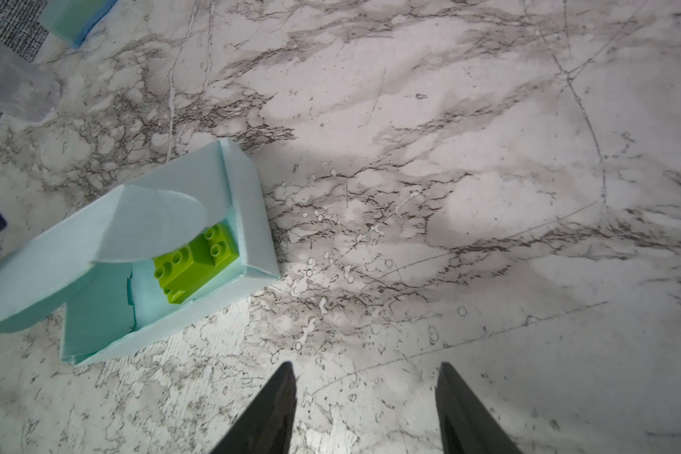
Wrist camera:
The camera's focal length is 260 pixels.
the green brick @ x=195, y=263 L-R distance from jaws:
Left 12 cm
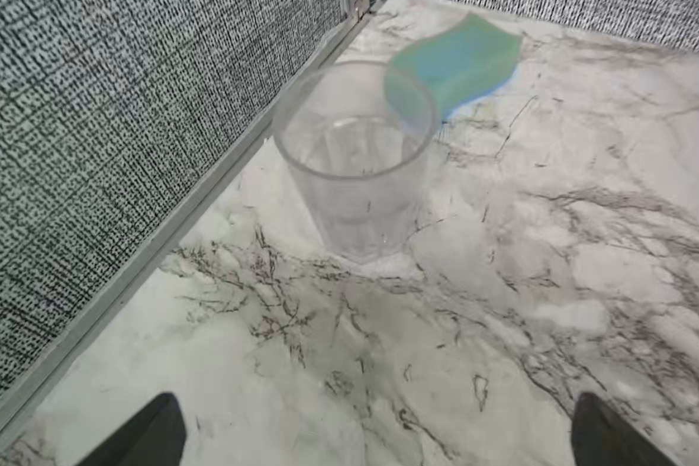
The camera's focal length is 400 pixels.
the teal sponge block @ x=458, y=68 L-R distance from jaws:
Right 7 cm
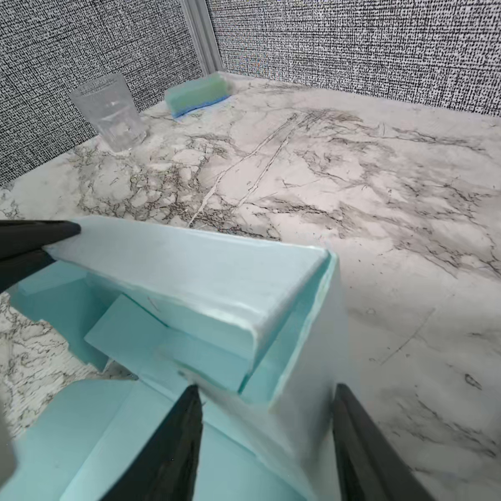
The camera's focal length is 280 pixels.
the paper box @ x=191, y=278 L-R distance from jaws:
Left 2 cm
